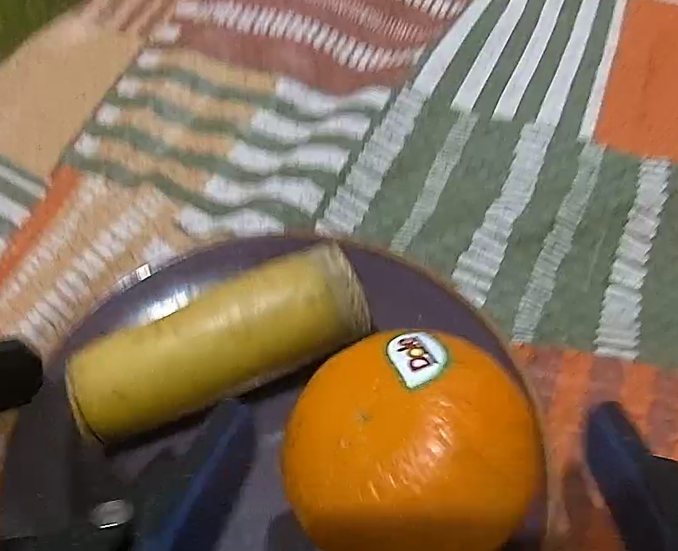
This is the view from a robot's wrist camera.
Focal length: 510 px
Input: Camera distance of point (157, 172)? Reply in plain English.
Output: Estimated at 10.7 inches.
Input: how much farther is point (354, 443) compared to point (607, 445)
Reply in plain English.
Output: My estimate is 0.8 inches.
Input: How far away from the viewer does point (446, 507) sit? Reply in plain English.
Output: 3.9 inches or so.
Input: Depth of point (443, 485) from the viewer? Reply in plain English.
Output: Point (443, 485) sits about 3.9 inches away.
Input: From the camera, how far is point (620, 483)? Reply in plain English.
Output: Point (620, 483) sits about 3.1 inches away.
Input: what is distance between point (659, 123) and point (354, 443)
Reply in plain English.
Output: I'd say 9.5 inches.
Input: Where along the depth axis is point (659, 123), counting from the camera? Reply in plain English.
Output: Looks like 9.1 inches.
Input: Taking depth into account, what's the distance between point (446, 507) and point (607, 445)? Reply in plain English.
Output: My estimate is 1.4 inches.
